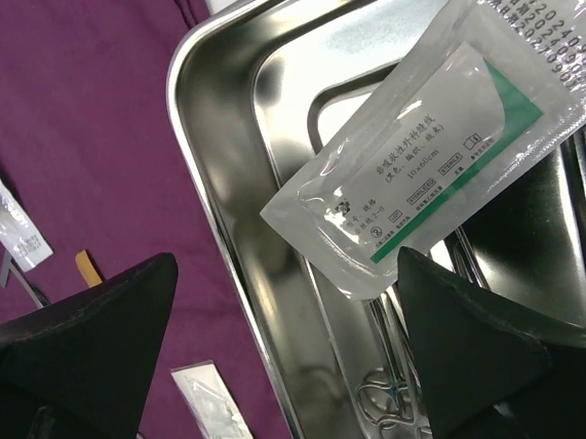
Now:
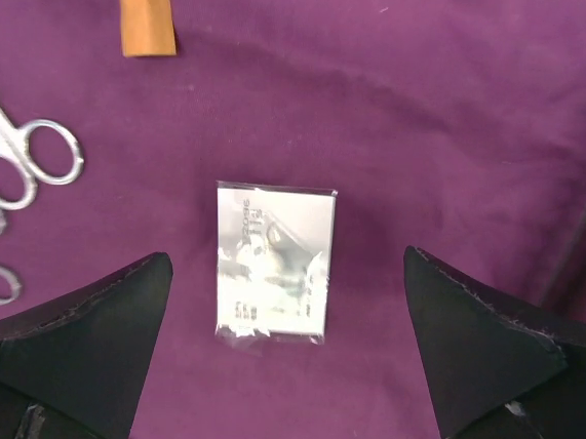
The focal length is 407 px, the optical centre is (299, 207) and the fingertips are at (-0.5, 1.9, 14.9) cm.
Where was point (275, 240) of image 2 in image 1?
[205, 394]
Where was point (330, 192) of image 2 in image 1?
[209, 361]
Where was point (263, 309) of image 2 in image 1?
[223, 436]
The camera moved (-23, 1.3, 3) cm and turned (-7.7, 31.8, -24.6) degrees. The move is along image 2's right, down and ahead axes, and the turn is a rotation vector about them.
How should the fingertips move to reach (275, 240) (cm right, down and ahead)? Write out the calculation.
In image 1: (205, 394)
Lens distortion: small
With the camera's turn undone = (205, 394) rotated by (7.7, -31.8, 24.6) degrees = (-182, 260)
Disparity in x = -182 - 275 = -457 px
Pixels from centre = -182 - 299 = -481 px
Depth = (focal length * move right - pixels from centre * move ahead) / disparity = (407 * (-23) - (-481) * 3) / (-457) = (-9361 - (-1443)) / (-457) = -7918 / (-457) = 17.3 cm
Right of the camera = (x - centre x) * depth / focal length = (275 - 299) * 17.3 / 407 = -1.0 cm
Down from the camera = (y - centre y) * depth / focal length = (240 - 207) * 17.3 / 407 = 1.4 cm
From the fingertips = (right, down, depth) - fingertips = (-1.0, 1.4, 17.3) - (-0.5, 1.9, 14.9) = (-0.5, -0.5, 2.4) cm
Between the fingers? no
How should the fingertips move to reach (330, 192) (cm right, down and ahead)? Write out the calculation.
In image 1: (209, 361)
Lens distortion: small
With the camera's turn undone = (209, 361) rotated by (7.7, -31.8, 24.6) degrees = (-155, 221)
Disparity in x = -155 - 330 = -485 px
Pixels from centre = -155 - 299 = -454 px
Depth = (focal length * move right - pixels from centre * move ahead) / disparity = (407 * (-23) - (-454) * 3) / (-485) = (-9361 - (-1362)) / (-485) = -7999 / (-485) = 16.5 cm
Right of the camera = (x - centre x) * depth / focal length = (330 - 299) * 16.5 / 407 = 1.3 cm
Down from the camera = (y - centre y) * depth / focal length = (192 - 207) * 16.5 / 407 = -0.6 cm
From the fingertips = (right, down, depth) - fingertips = (1.3, -0.6, 16.5) - (-0.5, 1.9, 14.9) = (1.8, -2.5, 1.6) cm
Between the fingers? no
